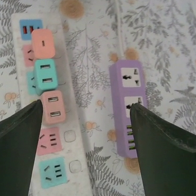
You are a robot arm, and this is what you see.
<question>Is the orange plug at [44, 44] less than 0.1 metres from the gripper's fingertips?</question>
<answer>No</answer>
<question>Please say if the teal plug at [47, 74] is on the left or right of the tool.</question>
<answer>left</answer>
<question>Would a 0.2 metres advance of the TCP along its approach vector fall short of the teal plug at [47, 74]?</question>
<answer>No</answer>
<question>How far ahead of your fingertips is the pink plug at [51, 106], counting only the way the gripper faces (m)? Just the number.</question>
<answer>0.057</answer>
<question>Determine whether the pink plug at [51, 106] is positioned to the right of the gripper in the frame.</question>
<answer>No</answer>
